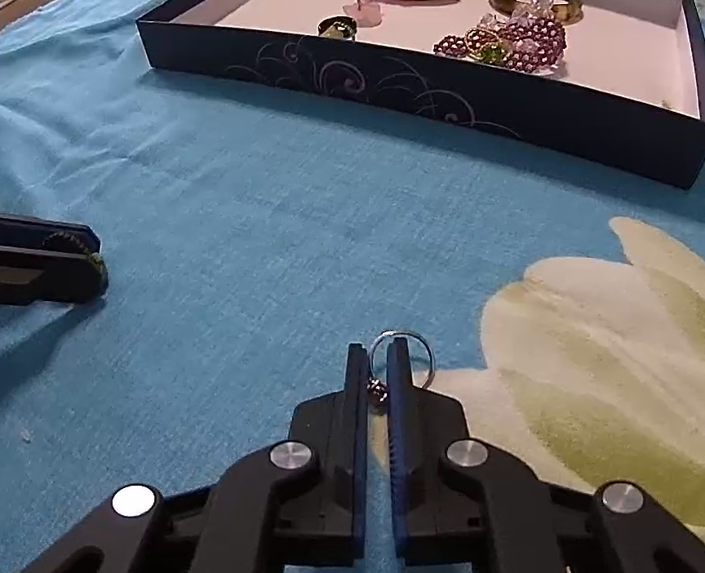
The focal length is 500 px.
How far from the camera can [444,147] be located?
192 mm

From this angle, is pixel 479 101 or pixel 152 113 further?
pixel 152 113

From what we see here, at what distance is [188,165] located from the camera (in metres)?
0.202

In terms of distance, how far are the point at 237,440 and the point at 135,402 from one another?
0.117 ft

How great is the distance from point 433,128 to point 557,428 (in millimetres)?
132

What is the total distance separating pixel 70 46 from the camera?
1.006 ft

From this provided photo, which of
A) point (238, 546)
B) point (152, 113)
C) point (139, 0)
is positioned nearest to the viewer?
point (238, 546)

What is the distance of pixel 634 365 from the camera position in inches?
4.99

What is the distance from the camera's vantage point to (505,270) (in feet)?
0.502

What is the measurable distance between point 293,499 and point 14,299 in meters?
0.121

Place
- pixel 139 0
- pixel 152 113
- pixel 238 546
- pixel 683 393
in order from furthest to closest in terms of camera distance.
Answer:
pixel 139 0, pixel 152 113, pixel 683 393, pixel 238 546

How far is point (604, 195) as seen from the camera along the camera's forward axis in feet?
0.549

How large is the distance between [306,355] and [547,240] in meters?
0.087

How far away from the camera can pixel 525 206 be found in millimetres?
168

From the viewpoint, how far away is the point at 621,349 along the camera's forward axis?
13.0cm

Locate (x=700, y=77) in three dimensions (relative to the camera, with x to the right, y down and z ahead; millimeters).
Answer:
(160, -92, 174)

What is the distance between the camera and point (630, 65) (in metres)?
0.221

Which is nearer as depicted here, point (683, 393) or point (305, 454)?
point (305, 454)

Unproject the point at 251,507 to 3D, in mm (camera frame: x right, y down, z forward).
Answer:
(-15, 34, 70)

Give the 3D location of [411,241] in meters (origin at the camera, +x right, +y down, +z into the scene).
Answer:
(0.020, -0.015, 0.165)

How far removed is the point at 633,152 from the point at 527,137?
44 millimetres
